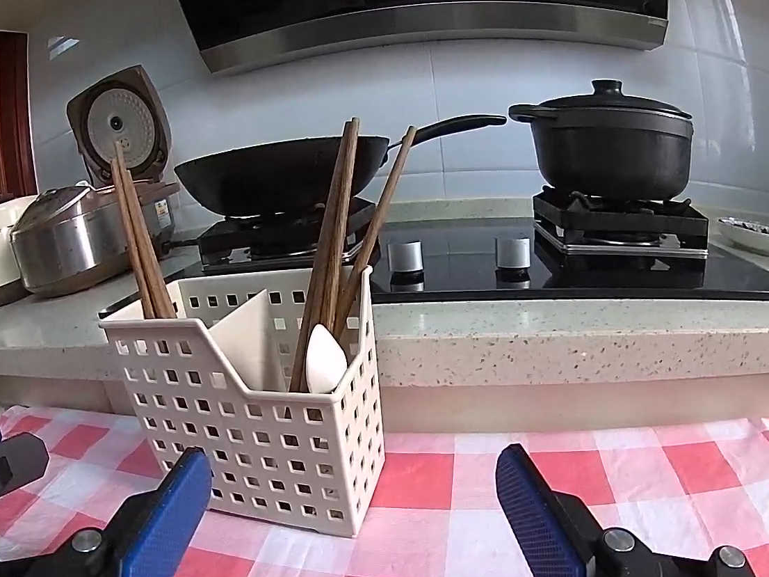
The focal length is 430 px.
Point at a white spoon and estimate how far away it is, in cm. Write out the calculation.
Position in the image: (326, 362)
Edge pixels: (326, 329), (326, 392)
Span in pixels = 392 − 329 = 63 px
True span ≈ 3.0 cm
Distance from the camera = focal length × true span ÷ span in pixels = 430 × 3.0 ÷ 63 = 20.5 cm
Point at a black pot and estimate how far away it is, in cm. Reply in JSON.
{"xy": [612, 145], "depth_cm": 38.0}
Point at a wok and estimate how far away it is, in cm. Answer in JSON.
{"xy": [284, 177], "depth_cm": 46.1}
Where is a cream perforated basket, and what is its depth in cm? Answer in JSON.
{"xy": [295, 459], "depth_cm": 22.6}
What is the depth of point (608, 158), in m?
0.39
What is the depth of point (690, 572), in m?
0.06
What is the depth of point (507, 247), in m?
0.35
